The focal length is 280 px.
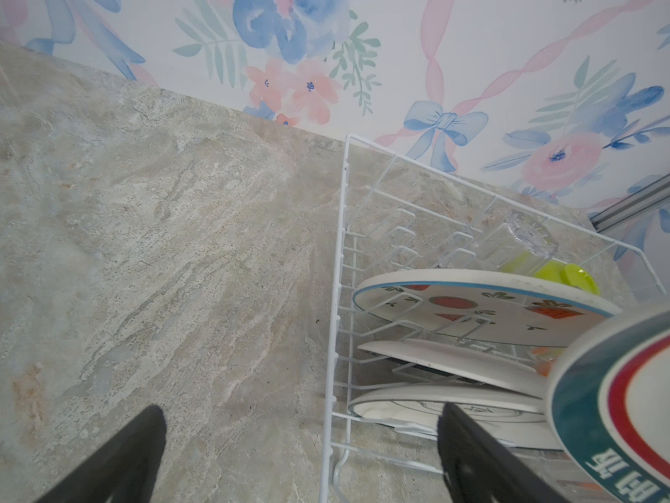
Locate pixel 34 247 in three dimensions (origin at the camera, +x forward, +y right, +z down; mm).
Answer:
(235, -287, -4)

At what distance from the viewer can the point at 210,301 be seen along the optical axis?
27.8 cm

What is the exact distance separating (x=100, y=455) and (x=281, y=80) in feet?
1.54

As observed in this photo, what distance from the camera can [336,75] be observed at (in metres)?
0.43

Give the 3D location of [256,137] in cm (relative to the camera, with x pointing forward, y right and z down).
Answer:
(42.4, -12.3, -16.4)

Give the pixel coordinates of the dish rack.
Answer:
(343, 209)

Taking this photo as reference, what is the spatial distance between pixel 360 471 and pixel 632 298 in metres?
0.66

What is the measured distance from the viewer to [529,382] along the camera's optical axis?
7.76 inches

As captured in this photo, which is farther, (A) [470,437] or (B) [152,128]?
(B) [152,128]

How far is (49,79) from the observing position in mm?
329

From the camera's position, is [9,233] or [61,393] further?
[9,233]

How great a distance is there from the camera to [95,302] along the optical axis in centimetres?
23.5

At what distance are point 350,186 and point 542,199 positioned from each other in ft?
1.64

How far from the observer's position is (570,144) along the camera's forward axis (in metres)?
0.58

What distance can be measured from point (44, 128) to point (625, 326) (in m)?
0.51

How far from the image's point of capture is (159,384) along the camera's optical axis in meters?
0.23

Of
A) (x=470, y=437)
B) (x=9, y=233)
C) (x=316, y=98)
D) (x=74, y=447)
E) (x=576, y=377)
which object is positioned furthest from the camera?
(x=316, y=98)

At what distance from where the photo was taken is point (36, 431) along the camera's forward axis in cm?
18.1
